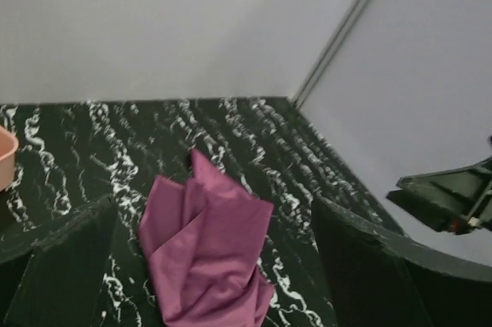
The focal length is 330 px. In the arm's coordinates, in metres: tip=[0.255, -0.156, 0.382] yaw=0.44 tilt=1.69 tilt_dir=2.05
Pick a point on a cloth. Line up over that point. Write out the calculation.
Cloth: at (203, 227)
Going straight down, the gripper lands: below the picture
Error right in the picture ≈ 0.099 m
Error up in the picture ≈ 0.255 m
Picture right, in the arm's axes = (cos(yaw), sin(yaw)) = (cos(0.44), sin(0.44)) = (0.905, 0.426)
Picture up, in the arm's axes = (-sin(yaw), cos(yaw)) = (-0.426, 0.905)
Move = error right × picture right + error up × picture up = 0.099 × (0.905, 0.426) + 0.255 × (-0.426, 0.905) = (-0.019, 0.273) m
Target = tip + move = (0.255, -0.156) + (-0.019, 0.273) = (0.236, 0.117) m
Distance to move = √((-0.019)² + 0.273²) = 0.274 m
Lined up before the move (within 0.02 m)? 0.274 ≥ 0.02, so no
